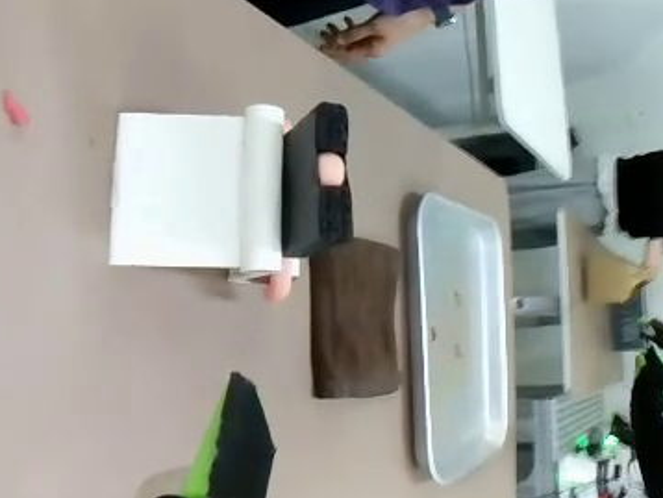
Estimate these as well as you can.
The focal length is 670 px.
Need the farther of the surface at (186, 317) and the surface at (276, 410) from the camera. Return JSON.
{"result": "surface at (276, 410)"}
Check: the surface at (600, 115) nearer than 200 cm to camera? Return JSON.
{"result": false}
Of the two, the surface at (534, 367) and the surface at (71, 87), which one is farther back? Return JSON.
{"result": "surface at (534, 367)"}
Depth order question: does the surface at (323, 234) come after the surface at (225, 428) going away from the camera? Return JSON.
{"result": true}
